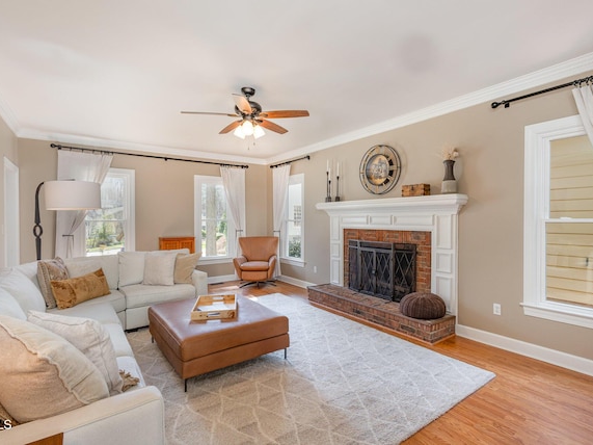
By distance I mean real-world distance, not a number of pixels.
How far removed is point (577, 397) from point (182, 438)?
9.28ft

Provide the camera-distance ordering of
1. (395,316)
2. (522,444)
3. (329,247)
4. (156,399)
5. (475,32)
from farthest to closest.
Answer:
(329,247) → (395,316) → (475,32) → (522,444) → (156,399)

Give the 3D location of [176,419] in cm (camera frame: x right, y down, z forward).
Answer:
(-80, 131, 208)

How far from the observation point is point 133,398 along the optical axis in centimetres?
129

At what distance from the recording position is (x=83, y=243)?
201 inches

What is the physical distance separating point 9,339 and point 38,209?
4.15 metres

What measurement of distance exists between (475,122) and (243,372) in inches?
137

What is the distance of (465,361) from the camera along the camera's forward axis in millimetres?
2821

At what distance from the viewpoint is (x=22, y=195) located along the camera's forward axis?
15.6 ft

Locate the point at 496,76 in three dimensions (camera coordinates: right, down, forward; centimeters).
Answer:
(194, -141, 288)

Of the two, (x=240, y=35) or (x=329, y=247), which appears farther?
(x=329, y=247)

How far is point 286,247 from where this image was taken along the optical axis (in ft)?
21.4

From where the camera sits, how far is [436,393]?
7.53ft

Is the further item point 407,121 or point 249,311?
point 407,121

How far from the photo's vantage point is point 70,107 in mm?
3819

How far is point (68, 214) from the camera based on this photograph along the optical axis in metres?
4.91

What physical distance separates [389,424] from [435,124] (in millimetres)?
3251

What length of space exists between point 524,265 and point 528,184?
0.80 m

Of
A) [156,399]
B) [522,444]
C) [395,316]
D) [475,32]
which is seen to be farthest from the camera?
[395,316]

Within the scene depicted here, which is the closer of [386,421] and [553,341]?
[386,421]

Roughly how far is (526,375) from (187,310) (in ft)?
10.2

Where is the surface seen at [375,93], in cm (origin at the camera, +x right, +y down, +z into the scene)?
(86, -140, 329)

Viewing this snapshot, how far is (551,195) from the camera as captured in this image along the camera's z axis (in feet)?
9.29
